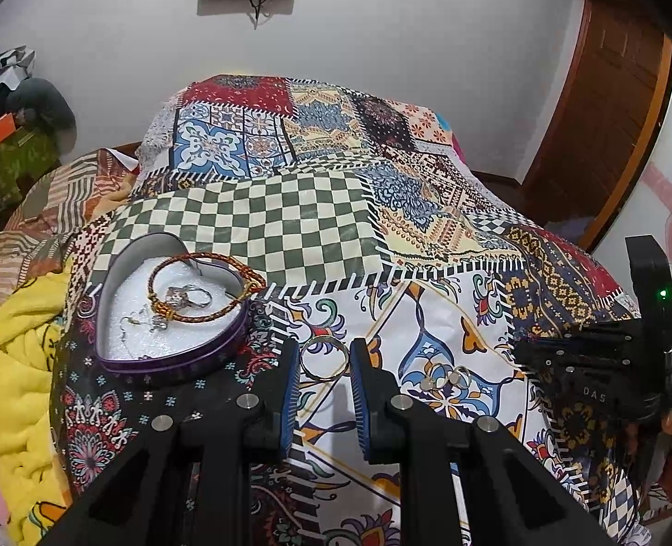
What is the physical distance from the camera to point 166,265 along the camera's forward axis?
6.08 inches

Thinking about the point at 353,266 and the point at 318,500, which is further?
the point at 353,266

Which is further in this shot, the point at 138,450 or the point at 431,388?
the point at 431,388

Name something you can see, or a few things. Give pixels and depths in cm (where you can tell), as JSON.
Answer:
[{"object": "purple heart-shaped tin", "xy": [177, 365], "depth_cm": 12.8}, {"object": "wooden door", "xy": [603, 117]}, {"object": "braided orange bracelet", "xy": [207, 283]}, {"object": "yellow blanket", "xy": [15, 386]}, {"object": "silver bangle", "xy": [324, 359]}, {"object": "patchwork cloth", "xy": [325, 209], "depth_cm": 23.5}]

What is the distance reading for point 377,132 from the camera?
0.56 meters

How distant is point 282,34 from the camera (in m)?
0.90

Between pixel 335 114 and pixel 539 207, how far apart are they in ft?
6.29

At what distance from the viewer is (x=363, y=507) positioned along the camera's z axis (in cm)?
10.8

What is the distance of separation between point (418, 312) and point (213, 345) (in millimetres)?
138

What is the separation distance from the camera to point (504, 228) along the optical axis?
32.8 centimetres

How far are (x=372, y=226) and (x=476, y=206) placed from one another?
0.38 m

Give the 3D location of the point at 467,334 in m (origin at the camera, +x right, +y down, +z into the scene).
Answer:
(0.101, 0.047, 0.199)

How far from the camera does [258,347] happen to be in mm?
169

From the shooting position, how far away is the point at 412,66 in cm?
114.5

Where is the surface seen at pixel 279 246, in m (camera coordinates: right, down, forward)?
(-0.043, -0.021, 0.216)

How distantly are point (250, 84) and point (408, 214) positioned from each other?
0.49 m

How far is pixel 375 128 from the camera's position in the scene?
0.56m

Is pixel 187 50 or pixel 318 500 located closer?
pixel 318 500
